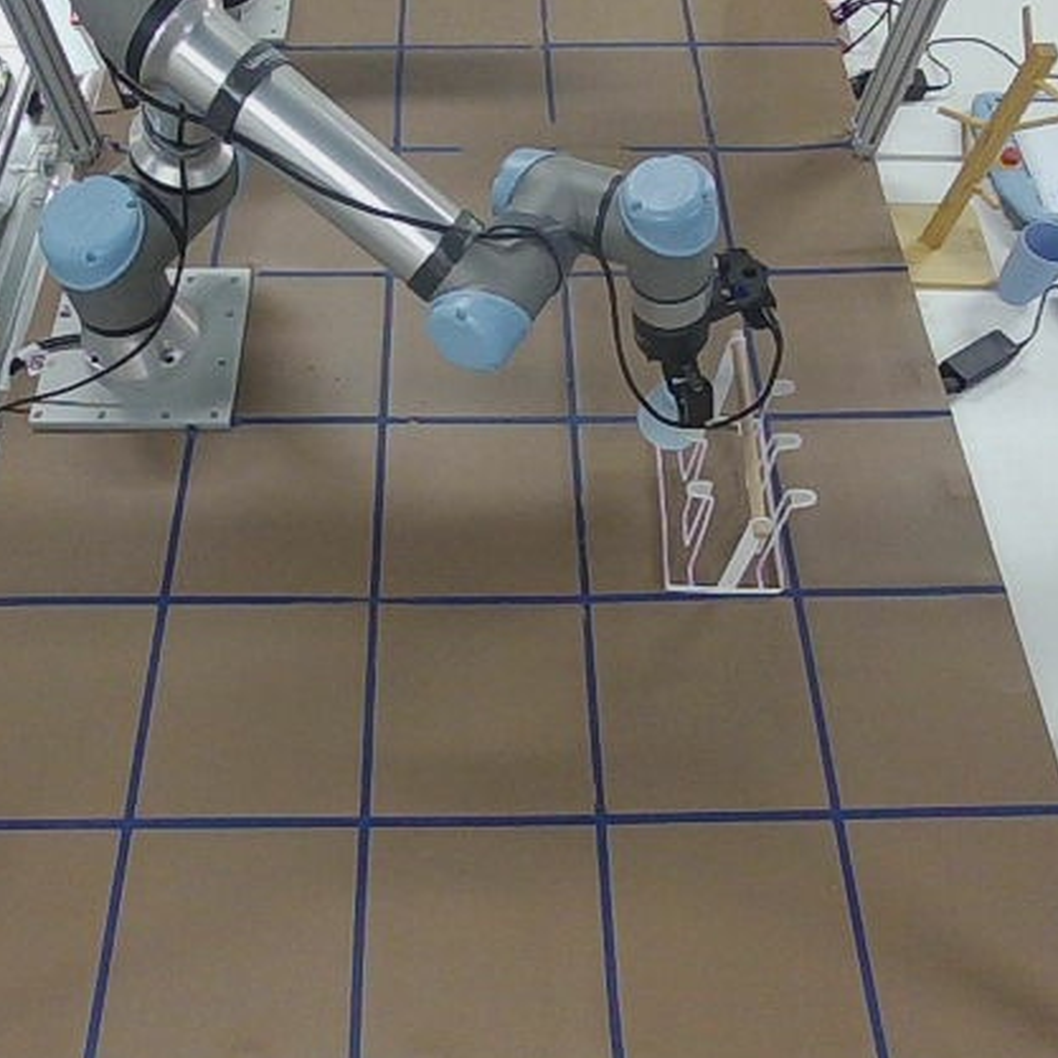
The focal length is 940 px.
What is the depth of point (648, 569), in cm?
108.0
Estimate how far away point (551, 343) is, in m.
1.236
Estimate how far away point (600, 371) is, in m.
1.212
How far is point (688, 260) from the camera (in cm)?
77.3
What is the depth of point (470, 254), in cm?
73.6
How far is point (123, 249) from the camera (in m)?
1.023
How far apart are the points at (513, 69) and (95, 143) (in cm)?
65.7
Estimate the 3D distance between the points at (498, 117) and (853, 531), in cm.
81.9
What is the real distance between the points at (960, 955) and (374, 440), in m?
0.812
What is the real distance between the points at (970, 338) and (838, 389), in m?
0.283
